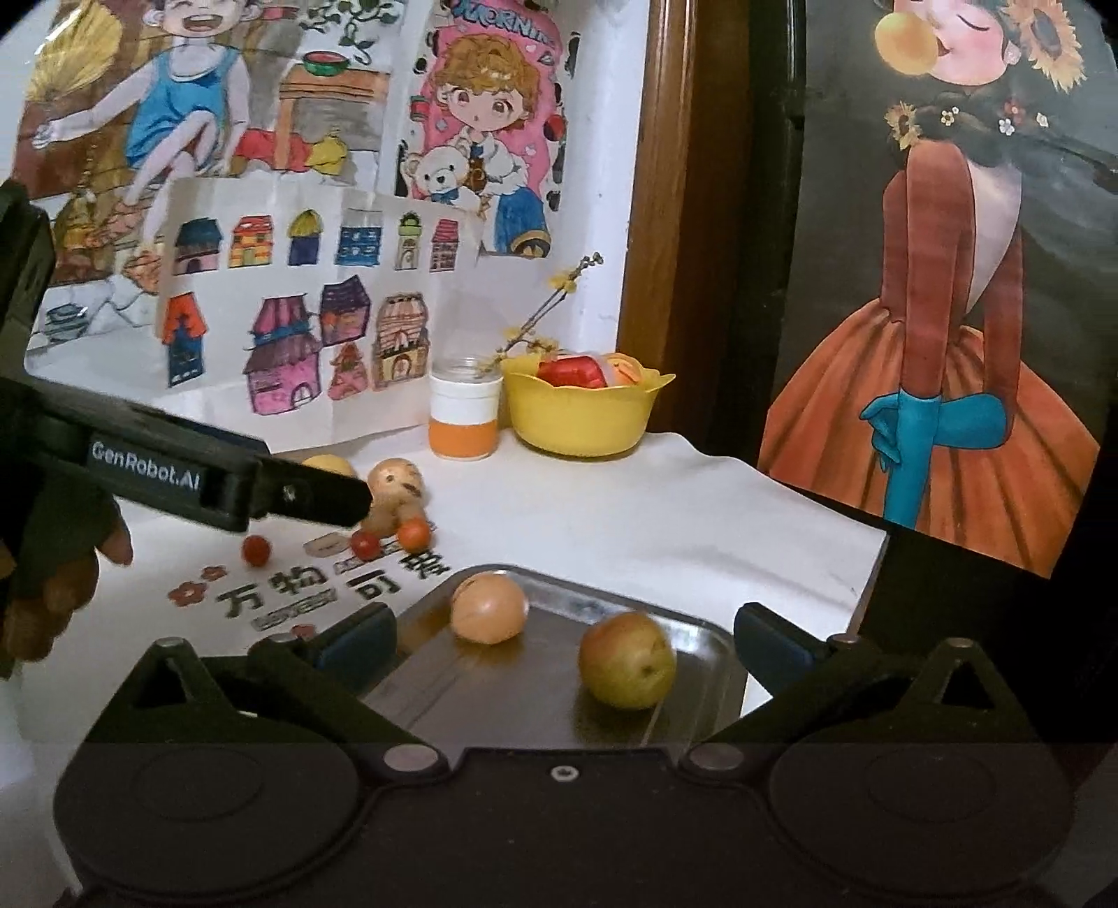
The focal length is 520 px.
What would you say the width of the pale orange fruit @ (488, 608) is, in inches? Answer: Around 1.9 inches
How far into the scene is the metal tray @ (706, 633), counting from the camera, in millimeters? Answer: Around 321 millimeters
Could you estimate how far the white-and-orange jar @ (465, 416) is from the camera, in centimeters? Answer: Around 57.0 centimeters
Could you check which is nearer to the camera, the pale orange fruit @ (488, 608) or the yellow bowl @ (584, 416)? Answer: The pale orange fruit
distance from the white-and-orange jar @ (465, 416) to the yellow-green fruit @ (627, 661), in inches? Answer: Around 15.2 inches
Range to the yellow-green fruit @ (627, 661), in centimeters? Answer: Around 24.9 centimeters
